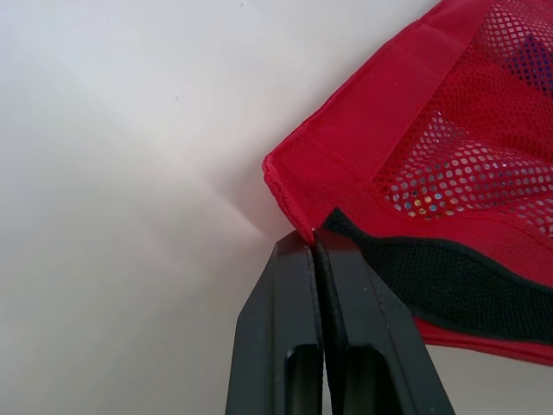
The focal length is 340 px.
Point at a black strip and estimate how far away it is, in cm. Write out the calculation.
Location: (450, 285)
Edge pixels: (426, 319), (452, 242)
Apparent size = sqrt((452 - 426)**2 + (319 - 242)**2) = 81 px
Real size ~ 2.4 cm
Depth = focal length * real size / apparent size = 340 * 2.4 / 81 = 10.1 cm
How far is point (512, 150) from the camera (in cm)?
14.3
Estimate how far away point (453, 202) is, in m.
0.125
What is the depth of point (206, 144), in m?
0.119
